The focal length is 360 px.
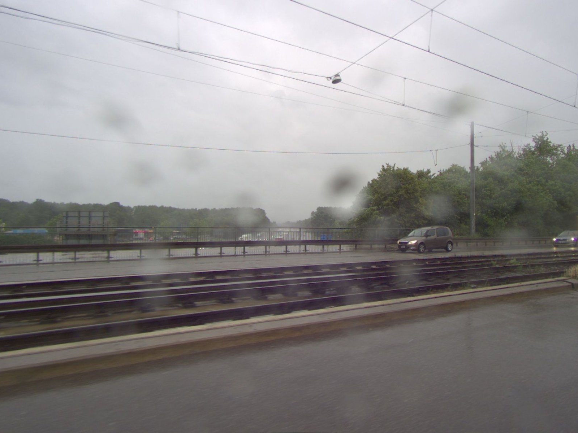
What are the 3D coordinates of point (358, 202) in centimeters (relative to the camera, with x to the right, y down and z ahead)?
(760, -144, 3854)

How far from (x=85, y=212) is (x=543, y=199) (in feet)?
169

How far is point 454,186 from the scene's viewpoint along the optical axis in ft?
128

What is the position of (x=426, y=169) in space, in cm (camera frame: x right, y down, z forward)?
(1788, -583, 4562)

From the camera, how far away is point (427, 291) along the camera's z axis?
675 centimetres

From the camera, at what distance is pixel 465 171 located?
45.7m

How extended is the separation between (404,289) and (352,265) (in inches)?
197

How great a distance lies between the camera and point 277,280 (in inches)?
322

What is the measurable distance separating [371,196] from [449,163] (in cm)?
1821

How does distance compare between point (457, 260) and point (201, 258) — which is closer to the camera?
point (457, 260)

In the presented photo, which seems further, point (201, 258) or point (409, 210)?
point (409, 210)

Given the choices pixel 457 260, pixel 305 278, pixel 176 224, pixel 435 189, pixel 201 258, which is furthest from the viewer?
pixel 435 189

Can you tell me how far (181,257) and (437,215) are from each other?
29.9 meters

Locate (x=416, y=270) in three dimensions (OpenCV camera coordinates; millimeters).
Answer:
(3468, 1415, 9526)

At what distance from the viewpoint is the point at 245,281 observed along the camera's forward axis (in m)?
7.84

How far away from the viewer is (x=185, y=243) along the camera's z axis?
18114 mm

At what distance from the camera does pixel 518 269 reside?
1124cm

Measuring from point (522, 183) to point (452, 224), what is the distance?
14582mm

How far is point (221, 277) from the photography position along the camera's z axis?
841 cm

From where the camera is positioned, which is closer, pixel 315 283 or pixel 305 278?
pixel 315 283

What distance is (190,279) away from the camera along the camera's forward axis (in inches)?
321

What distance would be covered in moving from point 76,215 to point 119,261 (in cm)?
2808

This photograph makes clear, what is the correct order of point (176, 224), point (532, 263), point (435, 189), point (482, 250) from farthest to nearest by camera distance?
point (435, 189) → point (176, 224) → point (482, 250) → point (532, 263)
